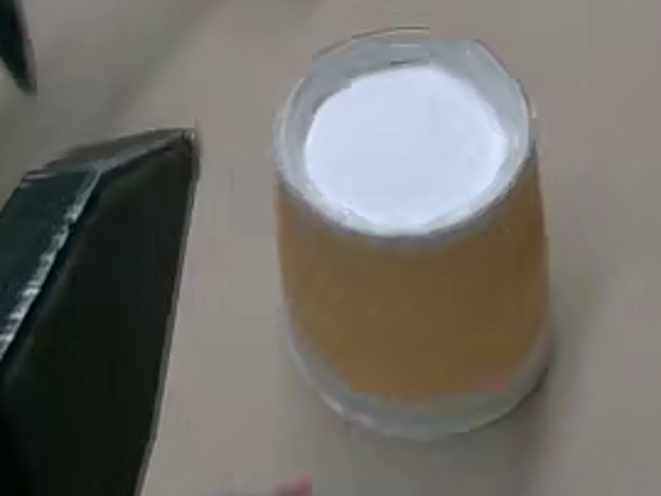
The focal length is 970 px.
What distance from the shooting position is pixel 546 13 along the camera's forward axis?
28.5 centimetres

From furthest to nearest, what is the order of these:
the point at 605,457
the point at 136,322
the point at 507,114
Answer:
the point at 605,457
the point at 507,114
the point at 136,322

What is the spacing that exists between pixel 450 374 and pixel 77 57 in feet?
0.49

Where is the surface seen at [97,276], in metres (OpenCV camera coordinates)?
(-0.017, 0.002, 0.075)

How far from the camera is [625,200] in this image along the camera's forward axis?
25.2 centimetres

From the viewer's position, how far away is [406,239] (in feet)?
0.57

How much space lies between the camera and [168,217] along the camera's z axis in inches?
3.73

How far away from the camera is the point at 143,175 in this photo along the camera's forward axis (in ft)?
0.28

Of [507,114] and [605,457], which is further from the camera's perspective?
[605,457]

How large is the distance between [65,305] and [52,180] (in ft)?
0.04

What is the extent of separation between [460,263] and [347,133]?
3.2cm

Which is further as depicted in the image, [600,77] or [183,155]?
[600,77]

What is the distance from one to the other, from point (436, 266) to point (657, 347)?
8.4cm

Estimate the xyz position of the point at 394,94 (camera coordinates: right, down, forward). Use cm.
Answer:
(1.2, -2.9, 18.3)

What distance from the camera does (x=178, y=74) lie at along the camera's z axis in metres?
0.28

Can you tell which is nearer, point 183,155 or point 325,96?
point 183,155

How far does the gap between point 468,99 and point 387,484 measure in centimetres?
9.3

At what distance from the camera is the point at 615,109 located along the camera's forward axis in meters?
0.27

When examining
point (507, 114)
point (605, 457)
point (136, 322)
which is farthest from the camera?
point (605, 457)

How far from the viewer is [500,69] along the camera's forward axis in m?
0.18

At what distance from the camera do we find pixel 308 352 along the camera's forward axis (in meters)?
0.22

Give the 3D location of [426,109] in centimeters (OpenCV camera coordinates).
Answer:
(1.8, -2.6, 18.2)

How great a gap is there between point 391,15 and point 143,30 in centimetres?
7.4
